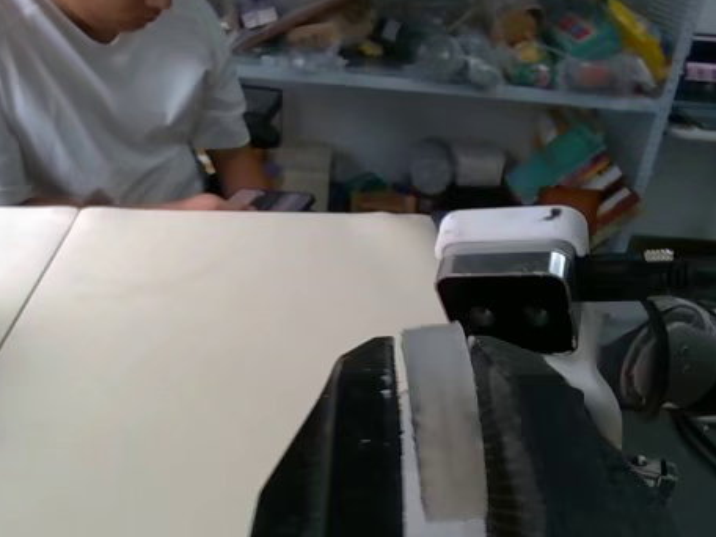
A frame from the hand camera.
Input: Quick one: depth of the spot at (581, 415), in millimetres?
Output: roughly 73 millimetres
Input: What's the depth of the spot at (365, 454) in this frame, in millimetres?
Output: roughly 66 millimetres
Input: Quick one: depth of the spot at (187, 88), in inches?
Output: roughly 37.4 inches
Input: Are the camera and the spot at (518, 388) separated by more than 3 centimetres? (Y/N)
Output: Y
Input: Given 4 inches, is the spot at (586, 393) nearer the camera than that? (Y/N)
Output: N
